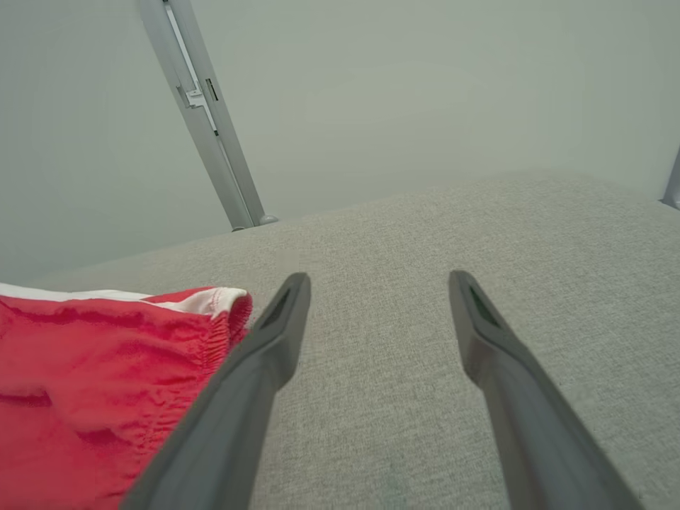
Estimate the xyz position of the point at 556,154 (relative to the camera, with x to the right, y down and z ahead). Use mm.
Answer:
(444, -207, 681)

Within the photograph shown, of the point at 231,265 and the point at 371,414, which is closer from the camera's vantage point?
the point at 371,414

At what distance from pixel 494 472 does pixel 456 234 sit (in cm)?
19.3

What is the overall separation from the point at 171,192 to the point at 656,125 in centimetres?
97.1

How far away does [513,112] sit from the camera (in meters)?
0.635

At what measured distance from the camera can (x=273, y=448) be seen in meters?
0.171

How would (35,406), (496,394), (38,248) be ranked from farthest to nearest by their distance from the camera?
(38,248)
(35,406)
(496,394)

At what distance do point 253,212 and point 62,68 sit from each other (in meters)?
0.365

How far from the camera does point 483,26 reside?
56.1 cm

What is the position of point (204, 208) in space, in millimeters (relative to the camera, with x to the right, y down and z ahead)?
(-256, -88, 687)

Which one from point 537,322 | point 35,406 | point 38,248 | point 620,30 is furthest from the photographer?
point 38,248

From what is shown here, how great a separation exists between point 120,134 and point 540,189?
64.6 centimetres

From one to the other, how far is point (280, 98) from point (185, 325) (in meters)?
0.489

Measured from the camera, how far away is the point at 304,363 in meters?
0.209

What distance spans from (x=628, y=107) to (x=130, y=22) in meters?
0.887

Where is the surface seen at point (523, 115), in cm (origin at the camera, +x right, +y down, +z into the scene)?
(35.0, -26.7, 63.9)

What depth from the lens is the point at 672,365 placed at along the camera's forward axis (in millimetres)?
159

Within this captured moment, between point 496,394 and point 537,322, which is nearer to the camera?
point 496,394

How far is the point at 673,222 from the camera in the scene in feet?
0.824

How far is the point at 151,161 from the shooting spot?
2.085ft

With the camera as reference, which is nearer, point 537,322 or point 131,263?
point 537,322

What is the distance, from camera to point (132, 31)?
53.5 cm

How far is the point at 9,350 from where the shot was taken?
0.259 m
